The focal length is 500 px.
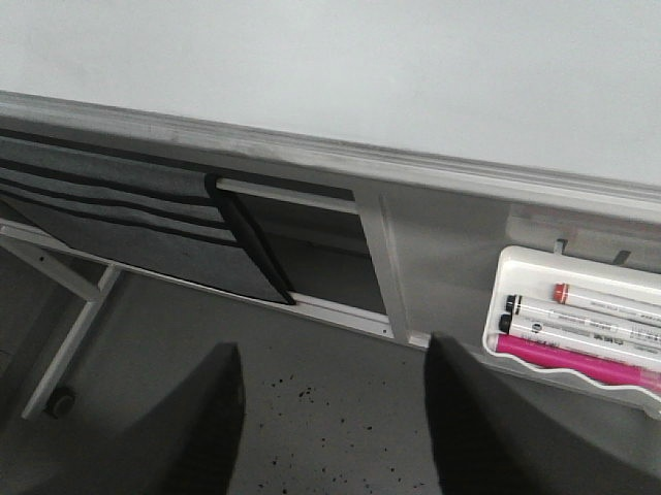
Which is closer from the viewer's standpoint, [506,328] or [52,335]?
[506,328]

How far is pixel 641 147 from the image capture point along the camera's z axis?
230 millimetres

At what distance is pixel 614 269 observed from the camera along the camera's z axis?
14.23 inches

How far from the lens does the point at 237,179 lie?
17.32 inches

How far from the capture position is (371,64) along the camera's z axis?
258mm

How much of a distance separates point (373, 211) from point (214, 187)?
0.495ft

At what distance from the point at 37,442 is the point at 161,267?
0.688 metres

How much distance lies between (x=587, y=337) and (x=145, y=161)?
1.263ft

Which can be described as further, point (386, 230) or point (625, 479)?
point (386, 230)

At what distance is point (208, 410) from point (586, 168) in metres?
0.220

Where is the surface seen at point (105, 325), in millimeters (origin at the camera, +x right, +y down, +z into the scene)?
(-539, 209, 1200)

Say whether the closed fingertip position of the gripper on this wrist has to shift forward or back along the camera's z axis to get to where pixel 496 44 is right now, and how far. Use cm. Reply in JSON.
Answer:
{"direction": "forward", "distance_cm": 11.4}

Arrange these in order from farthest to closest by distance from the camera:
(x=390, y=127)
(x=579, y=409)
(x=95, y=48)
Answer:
(x=579, y=409) → (x=95, y=48) → (x=390, y=127)

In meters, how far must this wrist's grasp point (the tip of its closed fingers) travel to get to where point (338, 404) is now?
0.947

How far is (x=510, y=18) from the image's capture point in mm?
224

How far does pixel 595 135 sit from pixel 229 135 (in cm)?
20.0

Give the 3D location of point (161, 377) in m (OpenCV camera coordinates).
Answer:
(-0.380, 0.311, 1.118)

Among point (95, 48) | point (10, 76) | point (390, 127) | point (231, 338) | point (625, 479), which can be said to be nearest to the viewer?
point (625, 479)

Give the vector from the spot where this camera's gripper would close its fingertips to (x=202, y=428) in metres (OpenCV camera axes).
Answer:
(-0.022, 0.000, -0.033)

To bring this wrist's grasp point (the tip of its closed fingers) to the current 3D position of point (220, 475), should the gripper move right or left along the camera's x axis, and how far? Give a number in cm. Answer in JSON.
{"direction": "left", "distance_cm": 2.2}

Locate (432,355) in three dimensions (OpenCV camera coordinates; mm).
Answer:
(20, 25, 106)

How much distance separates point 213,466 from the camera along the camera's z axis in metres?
0.090

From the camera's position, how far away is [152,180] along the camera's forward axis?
47.4 cm

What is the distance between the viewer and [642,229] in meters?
0.254

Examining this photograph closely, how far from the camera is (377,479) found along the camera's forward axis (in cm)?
93.2

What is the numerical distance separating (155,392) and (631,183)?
3.532 feet

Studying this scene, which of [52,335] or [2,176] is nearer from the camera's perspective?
[2,176]
